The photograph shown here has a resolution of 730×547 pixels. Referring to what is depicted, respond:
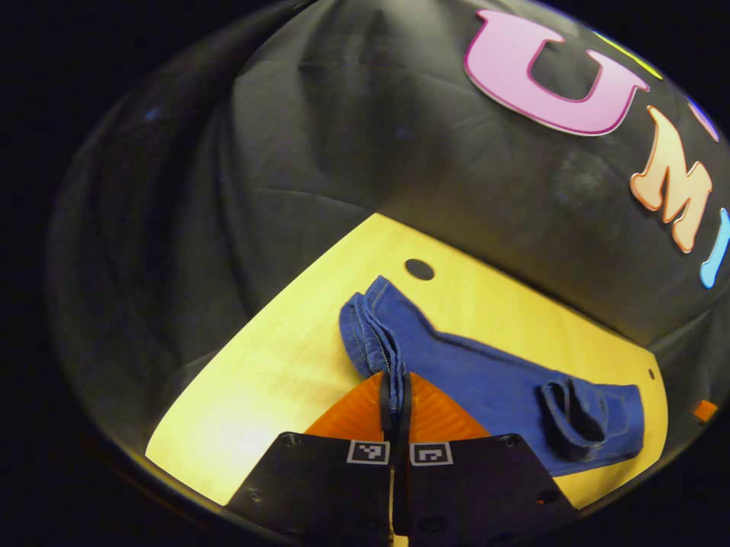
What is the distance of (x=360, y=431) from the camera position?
80mm

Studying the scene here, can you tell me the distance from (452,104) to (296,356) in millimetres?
419

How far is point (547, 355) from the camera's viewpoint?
10.53 inches

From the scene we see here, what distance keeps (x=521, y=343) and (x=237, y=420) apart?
35.3 centimetres

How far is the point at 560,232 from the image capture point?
0.316m

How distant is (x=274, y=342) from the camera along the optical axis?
204 millimetres

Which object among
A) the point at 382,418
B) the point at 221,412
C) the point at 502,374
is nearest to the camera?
the point at 382,418

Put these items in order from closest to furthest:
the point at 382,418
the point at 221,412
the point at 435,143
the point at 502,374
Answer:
the point at 382,418, the point at 221,412, the point at 502,374, the point at 435,143

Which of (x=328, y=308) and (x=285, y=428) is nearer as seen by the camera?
(x=285, y=428)

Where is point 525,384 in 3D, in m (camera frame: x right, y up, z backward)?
(0.177, -0.146, -0.205)

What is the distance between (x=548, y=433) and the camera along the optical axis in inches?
5.69

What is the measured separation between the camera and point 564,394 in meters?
0.168

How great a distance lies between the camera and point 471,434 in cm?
7.0

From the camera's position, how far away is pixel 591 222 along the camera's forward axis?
0.272 m

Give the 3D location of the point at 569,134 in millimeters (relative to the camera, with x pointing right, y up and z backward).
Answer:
(287, 242, -201)

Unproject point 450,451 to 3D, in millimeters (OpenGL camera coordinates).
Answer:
(25, -68, -57)

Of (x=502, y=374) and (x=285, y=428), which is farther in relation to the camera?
(x=502, y=374)

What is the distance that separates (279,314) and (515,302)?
1.200ft

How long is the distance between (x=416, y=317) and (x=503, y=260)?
267mm

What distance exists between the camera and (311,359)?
0.201 m

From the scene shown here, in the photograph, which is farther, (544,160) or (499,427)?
(544,160)

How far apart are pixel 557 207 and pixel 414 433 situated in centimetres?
41.7

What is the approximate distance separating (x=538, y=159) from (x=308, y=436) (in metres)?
0.431
